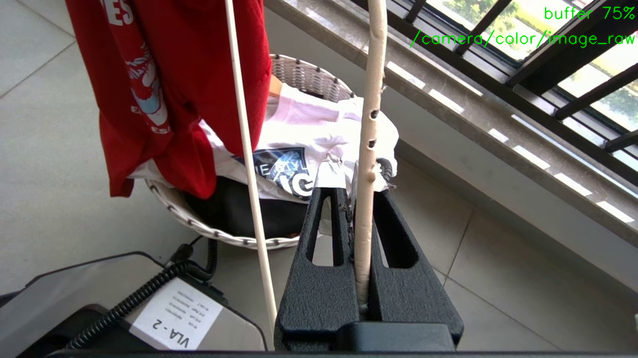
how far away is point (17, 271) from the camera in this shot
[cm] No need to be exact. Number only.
68
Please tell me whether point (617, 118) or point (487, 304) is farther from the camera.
point (487, 304)
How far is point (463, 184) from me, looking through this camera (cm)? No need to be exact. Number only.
92
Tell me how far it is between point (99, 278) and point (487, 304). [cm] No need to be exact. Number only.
91
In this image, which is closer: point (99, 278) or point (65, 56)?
point (99, 278)
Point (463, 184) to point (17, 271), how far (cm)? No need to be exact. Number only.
110
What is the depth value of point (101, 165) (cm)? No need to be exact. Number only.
79
